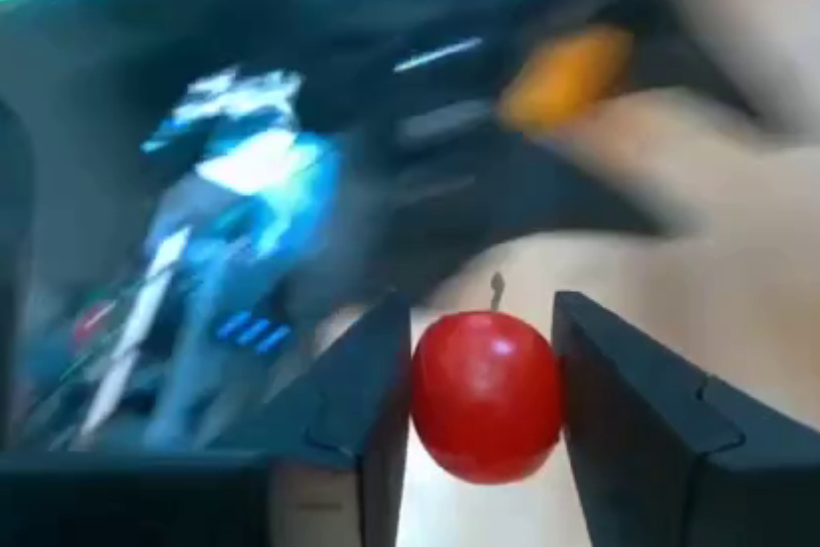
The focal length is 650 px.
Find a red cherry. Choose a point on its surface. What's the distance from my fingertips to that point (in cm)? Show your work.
Where the fingertips would meet: at (491, 323), depth ≈ 11.0 cm
Red cherry: at (487, 406), depth ≈ 8.8 cm
Ahead = object depth − fingertip depth = 8.8 − 11.0 = -2.2 cm
Right of the fingertips ≈ -0.2 cm
Down from the fingertips ≈ 0.8 cm
Total distance = √(ahead² + right² + down²) = √((-2.2)² + (-0.2)² + 0.8²) = 2.3 cm
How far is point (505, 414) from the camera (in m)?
0.088
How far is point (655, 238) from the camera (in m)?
0.249
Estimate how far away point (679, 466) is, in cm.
6.2
